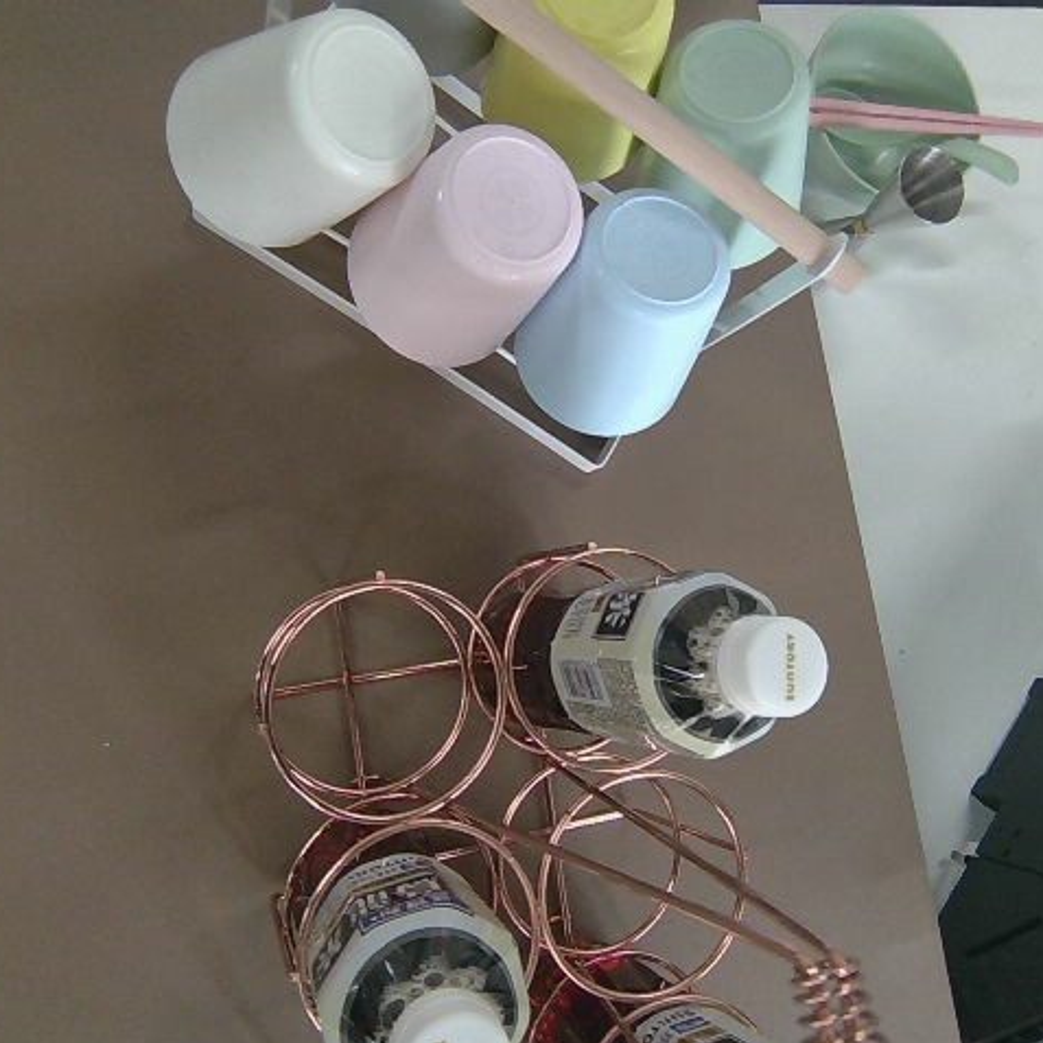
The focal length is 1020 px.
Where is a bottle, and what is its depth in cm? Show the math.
Pixel: (687, 665)
Edges: (653, 741), (688, 574)
Span in pixels = √((688 - 653)² + (741 - 574)²) = 171 px
Real span ≈ 5.6 cm
Distance from the camera = focal length × real span / span in pixels = 1020 × 5.6 / 171 = 33.4 cm
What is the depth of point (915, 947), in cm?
55.0
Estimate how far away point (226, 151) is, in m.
0.35
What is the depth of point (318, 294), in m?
0.48
